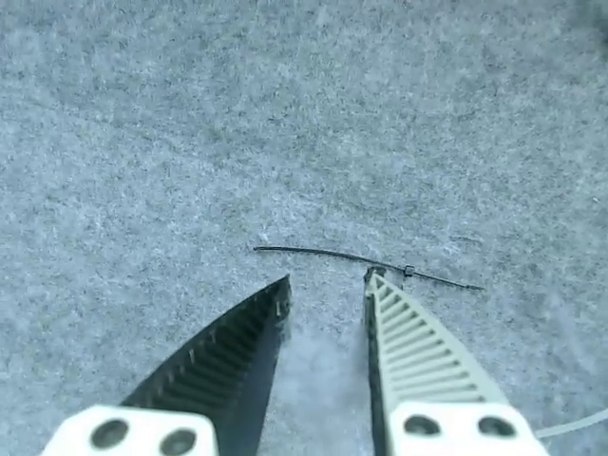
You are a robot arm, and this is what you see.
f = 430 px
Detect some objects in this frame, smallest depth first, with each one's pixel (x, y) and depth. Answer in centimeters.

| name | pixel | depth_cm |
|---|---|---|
| white cable | [601, 416] | 20.1 |
| black zip tie | [408, 270] | 20.4 |

